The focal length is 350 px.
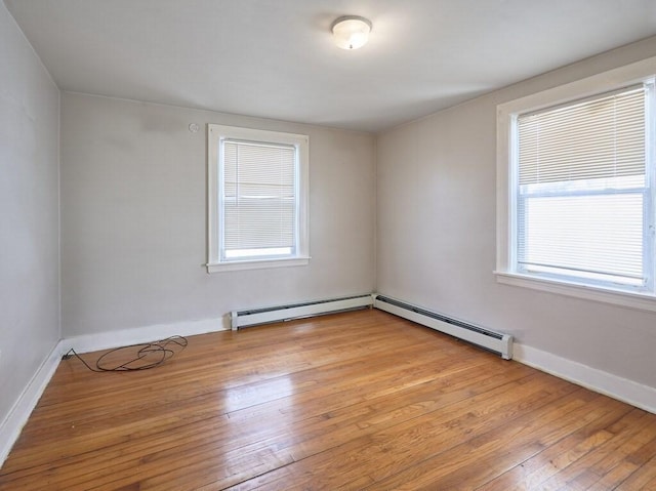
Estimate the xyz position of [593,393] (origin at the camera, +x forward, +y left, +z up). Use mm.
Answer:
(2525, -1909, -1059)

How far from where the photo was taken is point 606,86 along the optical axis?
2.47 m

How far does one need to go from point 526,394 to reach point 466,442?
836mm

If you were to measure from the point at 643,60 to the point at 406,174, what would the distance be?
93.5 inches

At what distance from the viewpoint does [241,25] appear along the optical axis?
7.00ft

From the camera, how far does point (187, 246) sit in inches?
148

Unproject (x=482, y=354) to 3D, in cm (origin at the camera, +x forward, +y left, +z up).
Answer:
(325, -142, -100)

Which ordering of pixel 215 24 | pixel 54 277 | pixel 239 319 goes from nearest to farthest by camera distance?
pixel 215 24 → pixel 54 277 → pixel 239 319

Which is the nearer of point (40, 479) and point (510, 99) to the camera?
point (40, 479)

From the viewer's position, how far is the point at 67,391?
8.43ft

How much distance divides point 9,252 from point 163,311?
178 centimetres

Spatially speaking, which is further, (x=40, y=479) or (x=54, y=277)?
(x=54, y=277)

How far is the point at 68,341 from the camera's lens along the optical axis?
3258 mm

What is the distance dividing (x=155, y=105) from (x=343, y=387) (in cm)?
323

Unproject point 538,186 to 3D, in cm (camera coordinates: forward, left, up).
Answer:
(298, -179, 50)

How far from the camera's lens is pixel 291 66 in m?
2.71

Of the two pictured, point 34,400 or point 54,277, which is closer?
point 34,400

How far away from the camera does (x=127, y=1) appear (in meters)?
1.91

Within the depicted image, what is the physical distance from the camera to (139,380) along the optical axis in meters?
2.74

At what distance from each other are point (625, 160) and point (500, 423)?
6.47 feet

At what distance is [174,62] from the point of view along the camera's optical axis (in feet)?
8.62

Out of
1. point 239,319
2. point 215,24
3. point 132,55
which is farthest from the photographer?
point 239,319

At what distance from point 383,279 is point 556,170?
2.54m
